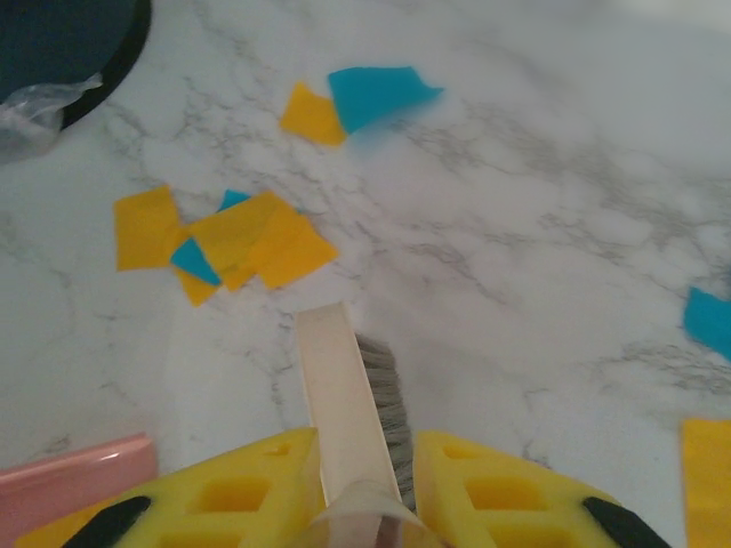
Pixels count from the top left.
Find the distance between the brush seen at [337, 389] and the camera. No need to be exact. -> 16 centimetres
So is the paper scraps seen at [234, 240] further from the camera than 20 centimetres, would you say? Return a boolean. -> true
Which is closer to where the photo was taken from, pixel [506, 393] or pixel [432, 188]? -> pixel [506, 393]
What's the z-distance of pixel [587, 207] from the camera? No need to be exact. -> 28 centimetres
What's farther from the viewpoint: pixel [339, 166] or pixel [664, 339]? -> pixel [339, 166]
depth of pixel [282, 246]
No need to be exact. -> 27 centimetres
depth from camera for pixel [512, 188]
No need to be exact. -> 28 centimetres
